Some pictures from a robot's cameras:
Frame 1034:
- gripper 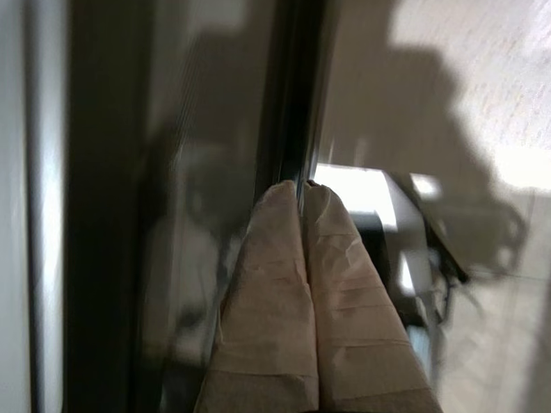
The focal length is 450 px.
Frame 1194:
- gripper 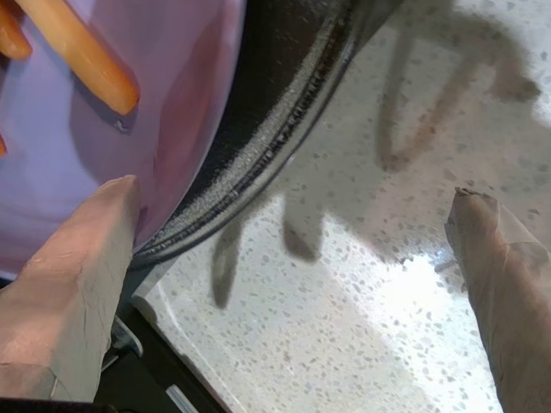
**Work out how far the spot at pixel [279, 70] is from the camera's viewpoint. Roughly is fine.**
roughly 12 cm

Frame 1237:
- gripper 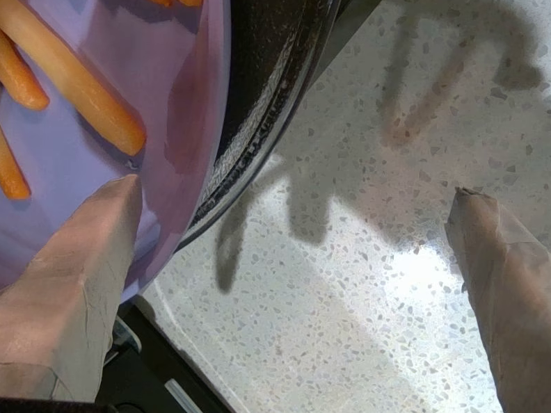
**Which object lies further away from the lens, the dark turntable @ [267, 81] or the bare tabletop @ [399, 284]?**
the bare tabletop

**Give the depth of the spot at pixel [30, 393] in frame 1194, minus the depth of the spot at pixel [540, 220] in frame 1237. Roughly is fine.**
-10 cm

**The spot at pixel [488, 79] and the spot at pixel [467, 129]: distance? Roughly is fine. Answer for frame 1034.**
roughly 3 cm

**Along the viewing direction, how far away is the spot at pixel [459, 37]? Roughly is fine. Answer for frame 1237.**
roughly 16 cm

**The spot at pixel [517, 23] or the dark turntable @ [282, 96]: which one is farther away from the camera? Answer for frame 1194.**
the spot at pixel [517, 23]

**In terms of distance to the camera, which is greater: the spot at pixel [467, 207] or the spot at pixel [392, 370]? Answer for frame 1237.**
the spot at pixel [392, 370]

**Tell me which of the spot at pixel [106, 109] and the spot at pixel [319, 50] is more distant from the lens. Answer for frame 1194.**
the spot at pixel [106, 109]

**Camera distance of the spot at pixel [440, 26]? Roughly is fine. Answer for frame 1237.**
roughly 16 cm

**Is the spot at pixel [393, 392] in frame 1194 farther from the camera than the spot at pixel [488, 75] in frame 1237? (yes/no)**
yes

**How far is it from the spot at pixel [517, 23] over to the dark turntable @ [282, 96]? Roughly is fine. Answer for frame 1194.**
roughly 9 cm

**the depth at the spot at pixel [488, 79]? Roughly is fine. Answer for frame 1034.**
roughly 30 cm

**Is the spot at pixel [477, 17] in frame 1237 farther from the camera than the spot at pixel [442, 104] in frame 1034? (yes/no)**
no

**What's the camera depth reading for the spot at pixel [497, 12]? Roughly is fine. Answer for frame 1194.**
roughly 15 cm

